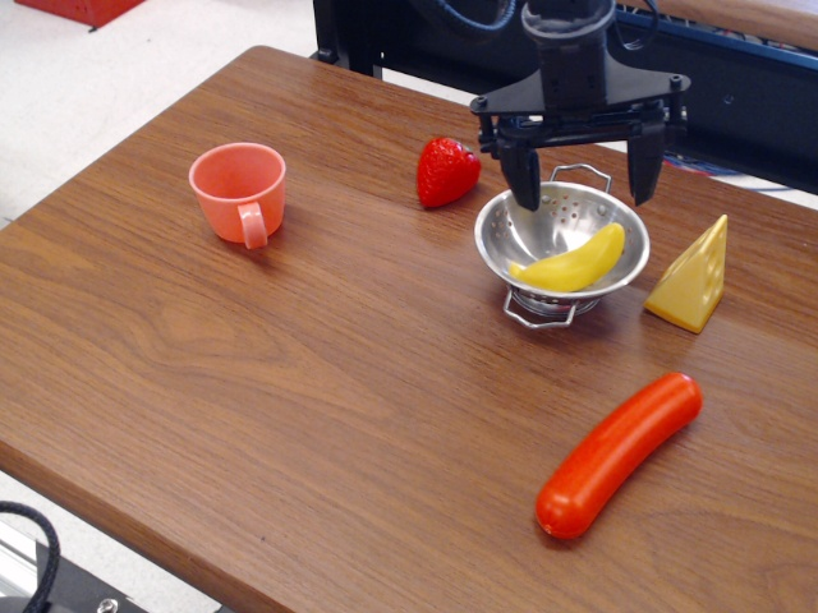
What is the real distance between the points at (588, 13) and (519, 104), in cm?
6.0
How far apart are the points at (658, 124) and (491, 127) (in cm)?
8.3
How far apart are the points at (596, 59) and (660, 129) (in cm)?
5.1
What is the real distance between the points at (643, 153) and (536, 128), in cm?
5.5
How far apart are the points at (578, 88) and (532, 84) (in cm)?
3.2
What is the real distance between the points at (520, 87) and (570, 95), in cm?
3.2
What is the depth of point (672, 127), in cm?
38.1
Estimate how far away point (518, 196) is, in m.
0.419
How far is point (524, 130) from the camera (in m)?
0.396
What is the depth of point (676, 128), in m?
0.381
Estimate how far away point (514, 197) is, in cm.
42.1
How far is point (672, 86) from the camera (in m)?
0.363
